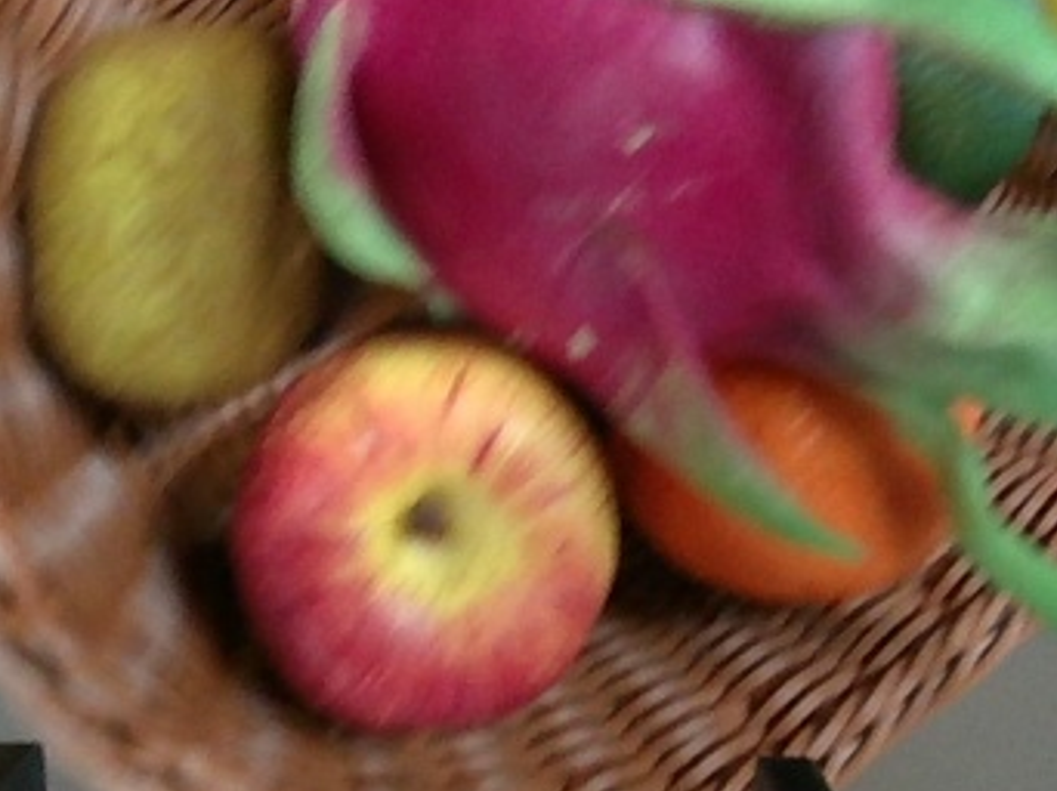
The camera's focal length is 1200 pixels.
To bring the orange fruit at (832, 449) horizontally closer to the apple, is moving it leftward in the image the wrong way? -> no
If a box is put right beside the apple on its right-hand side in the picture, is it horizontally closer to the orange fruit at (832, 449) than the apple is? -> yes
